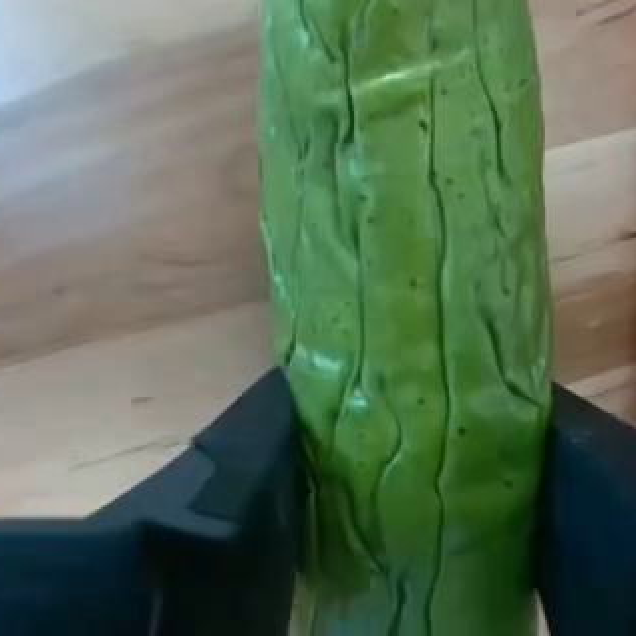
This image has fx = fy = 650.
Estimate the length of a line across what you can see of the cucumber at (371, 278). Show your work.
Physical size ≈ 3.6 cm
Opposite edges: (270, 281), (546, 274)
Size in pixels = √((546 − 270)² + (281 − 274)²) = 276 px
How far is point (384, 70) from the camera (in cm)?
7.4
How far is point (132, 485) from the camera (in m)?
0.110
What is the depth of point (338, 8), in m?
0.073
